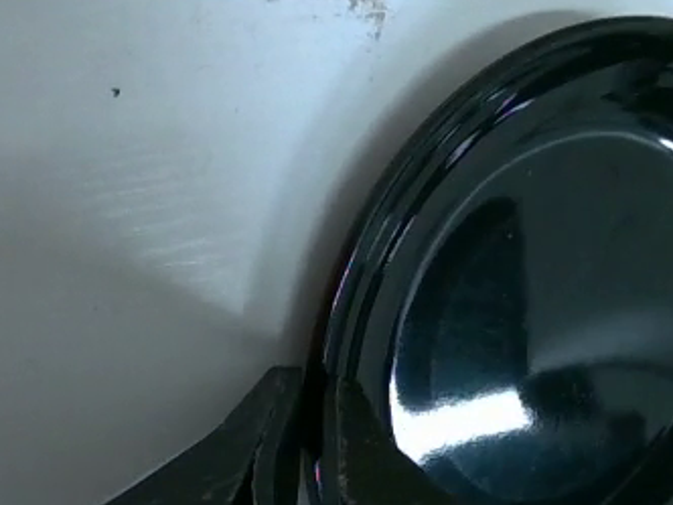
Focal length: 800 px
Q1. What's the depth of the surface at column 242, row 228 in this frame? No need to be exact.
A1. 14 centimeters

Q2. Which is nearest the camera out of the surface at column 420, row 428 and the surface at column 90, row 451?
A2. the surface at column 90, row 451

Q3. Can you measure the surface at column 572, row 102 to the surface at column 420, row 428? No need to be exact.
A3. 8 centimeters

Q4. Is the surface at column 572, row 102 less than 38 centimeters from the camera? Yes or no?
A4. yes

